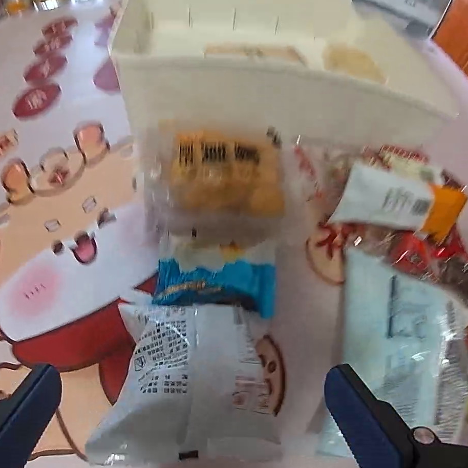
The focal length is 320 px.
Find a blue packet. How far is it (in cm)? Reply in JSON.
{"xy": [195, 271], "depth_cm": 18.7}
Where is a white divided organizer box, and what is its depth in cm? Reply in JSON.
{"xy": [217, 65], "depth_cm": 17.4}
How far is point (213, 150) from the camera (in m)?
0.19
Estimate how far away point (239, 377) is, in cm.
13.9
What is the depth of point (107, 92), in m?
0.27
